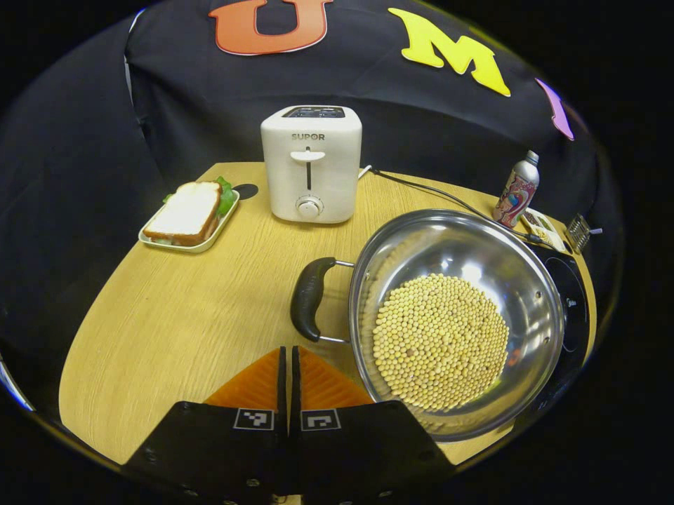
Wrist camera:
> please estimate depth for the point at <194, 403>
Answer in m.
0.058 m
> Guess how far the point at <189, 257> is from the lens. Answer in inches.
9.5 in
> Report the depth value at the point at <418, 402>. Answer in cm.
15.4 cm
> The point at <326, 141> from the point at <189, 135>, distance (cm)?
46.7 cm
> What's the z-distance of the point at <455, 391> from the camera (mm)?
160 mm
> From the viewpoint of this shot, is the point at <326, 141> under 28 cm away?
yes
